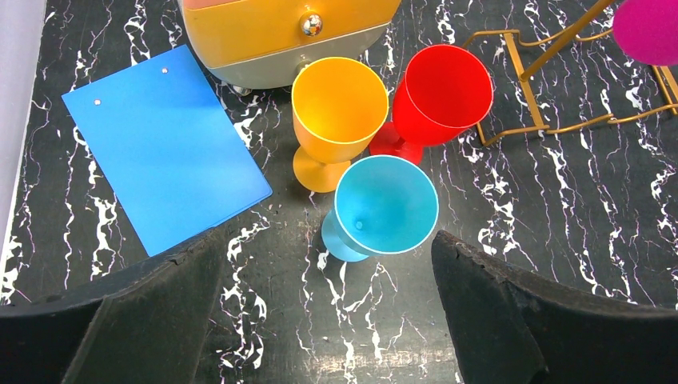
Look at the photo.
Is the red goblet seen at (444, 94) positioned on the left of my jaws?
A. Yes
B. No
B
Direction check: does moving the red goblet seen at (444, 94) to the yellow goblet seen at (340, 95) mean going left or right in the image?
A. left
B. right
A
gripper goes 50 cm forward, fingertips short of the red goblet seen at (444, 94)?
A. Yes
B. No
B
